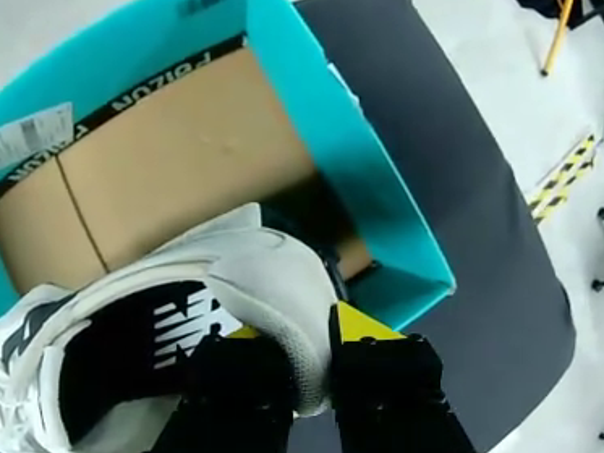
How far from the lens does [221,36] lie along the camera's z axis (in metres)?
0.29

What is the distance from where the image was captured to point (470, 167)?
1.250 feet

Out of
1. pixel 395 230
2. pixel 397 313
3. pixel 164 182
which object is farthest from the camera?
pixel 164 182

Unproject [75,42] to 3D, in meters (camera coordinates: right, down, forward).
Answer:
(-0.165, -0.124, 0.179)

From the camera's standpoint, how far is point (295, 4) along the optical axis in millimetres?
344

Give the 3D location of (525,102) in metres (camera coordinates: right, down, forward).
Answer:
(1.032, -0.542, 1.261)

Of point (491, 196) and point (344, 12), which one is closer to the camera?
point (344, 12)

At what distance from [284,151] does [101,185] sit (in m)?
0.20

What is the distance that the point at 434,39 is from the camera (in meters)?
0.37

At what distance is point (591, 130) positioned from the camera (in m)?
1.33

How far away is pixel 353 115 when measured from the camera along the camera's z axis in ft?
0.68

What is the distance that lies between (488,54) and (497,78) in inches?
4.81

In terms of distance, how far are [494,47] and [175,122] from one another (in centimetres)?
153.5

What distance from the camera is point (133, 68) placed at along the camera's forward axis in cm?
25.7

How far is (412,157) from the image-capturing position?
370 mm

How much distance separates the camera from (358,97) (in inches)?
14.18

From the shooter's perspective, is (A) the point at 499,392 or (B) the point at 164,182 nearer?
(B) the point at 164,182

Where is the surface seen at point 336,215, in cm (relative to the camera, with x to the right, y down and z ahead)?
(3.5, -1.1, 35.1)

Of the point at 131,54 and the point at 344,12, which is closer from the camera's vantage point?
the point at 131,54

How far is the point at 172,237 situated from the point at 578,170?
72.40 inches

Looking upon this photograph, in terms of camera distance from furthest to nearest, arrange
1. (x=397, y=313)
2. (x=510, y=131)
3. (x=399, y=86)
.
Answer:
1. (x=510, y=131)
2. (x=399, y=86)
3. (x=397, y=313)

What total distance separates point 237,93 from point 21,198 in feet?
0.94

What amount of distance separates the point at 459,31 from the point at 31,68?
1.56 m
